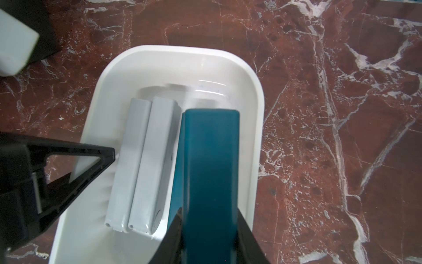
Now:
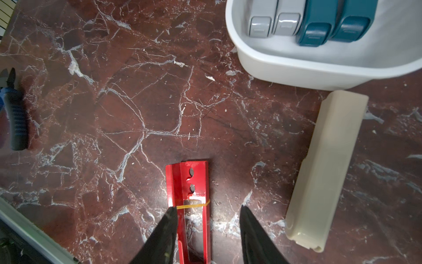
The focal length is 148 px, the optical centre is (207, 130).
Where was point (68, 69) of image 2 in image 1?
out of view
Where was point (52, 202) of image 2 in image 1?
out of view
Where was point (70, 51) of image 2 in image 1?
out of view
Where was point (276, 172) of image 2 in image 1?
out of view
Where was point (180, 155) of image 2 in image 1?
out of view
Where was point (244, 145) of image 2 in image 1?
out of view
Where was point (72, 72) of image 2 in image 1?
out of view
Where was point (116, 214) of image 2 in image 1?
out of view
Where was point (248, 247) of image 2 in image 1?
on the gripper
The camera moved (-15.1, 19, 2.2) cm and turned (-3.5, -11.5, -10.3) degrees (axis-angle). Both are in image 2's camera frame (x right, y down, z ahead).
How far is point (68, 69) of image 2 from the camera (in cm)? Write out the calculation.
In image 1: out of view, so can't triangulate
Depth by eye ≈ 26.4 cm
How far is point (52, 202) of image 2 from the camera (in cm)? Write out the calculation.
In image 1: out of view, so can't triangulate
Depth by eye ≈ 24.0 cm
